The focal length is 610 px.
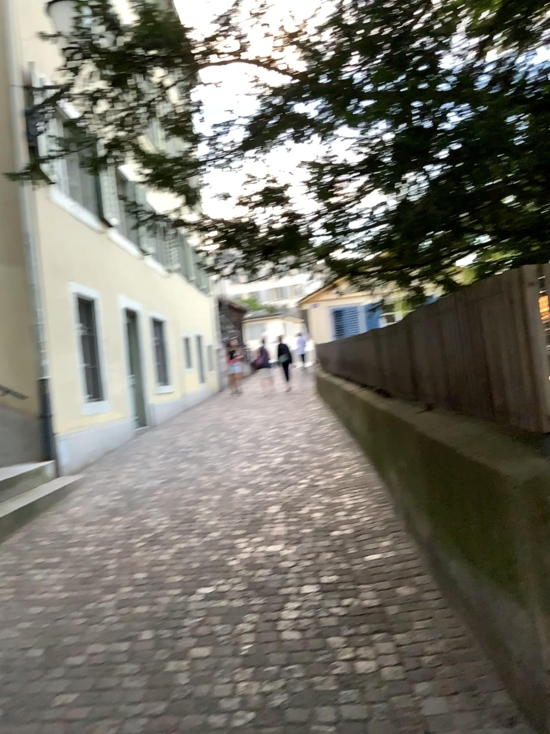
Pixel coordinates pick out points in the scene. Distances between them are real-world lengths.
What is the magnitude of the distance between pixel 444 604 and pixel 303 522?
5.85ft

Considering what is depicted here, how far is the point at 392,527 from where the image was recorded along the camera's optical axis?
423 cm

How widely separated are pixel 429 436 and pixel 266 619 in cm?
126

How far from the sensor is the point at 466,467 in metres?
2.47

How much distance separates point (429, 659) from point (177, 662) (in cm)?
112

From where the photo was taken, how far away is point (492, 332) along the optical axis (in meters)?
2.58

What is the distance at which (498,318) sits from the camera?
2545mm

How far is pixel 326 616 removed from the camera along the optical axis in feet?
10.3

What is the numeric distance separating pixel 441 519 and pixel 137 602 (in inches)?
69.2

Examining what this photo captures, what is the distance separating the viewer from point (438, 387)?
3225 millimetres

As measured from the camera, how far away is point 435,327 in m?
3.07

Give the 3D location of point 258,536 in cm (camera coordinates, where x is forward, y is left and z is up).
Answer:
(443, 11, -128)

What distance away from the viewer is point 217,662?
2.78m

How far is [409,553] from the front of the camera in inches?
147

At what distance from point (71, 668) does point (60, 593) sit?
92 cm

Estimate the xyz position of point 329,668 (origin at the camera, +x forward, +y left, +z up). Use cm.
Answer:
(265, -24, -133)

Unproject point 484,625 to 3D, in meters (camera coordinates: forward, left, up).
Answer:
(2.39, -0.82, -1.04)
